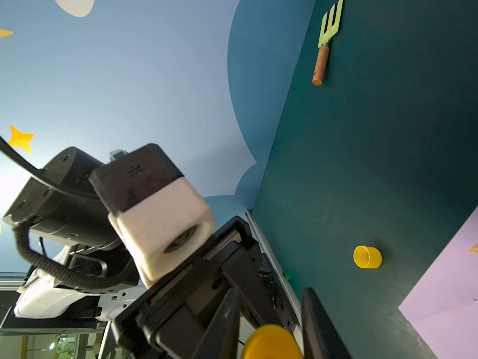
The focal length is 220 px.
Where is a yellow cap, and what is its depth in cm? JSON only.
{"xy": [271, 357], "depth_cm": 7.1}
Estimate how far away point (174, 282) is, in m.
0.135
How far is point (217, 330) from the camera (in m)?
0.070
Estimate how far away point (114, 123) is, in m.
0.556
